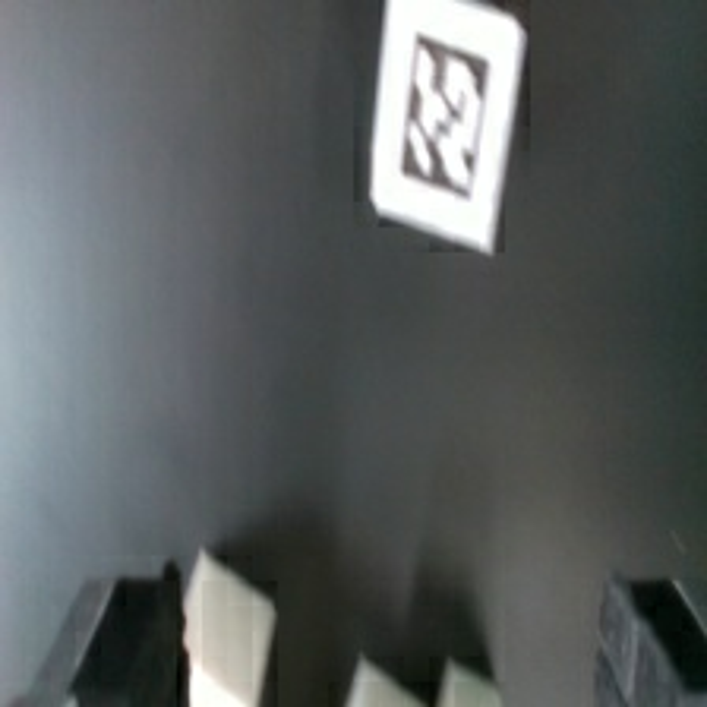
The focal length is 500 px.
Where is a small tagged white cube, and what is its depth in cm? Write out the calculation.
Location: (449, 71)
Endpoints: (378, 111), (509, 130)
Apparent size = √((509 − 378)² + (130 − 111)²) = 132 px
True size ≈ 3.3 cm
Depth = focal length × true size / apparent size = 500 × 3.3 / 132 = 12.5 cm
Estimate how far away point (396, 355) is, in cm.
17.2
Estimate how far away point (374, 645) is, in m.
0.201
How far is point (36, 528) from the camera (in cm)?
19.3
